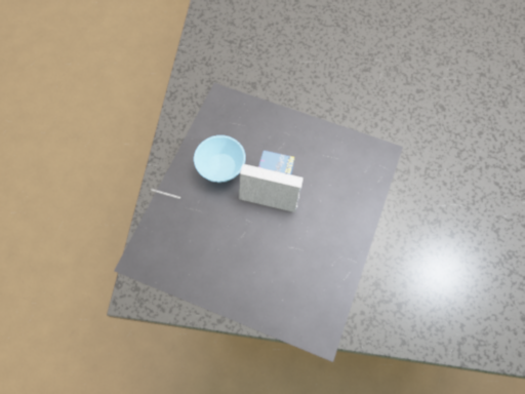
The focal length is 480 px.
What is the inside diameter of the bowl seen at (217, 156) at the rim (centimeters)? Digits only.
9.9
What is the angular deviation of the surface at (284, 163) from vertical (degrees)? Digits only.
90
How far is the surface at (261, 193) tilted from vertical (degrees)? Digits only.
15
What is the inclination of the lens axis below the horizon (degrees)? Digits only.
67
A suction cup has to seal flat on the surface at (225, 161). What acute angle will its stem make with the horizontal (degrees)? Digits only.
89
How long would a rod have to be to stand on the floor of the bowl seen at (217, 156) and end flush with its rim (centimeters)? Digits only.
3.7
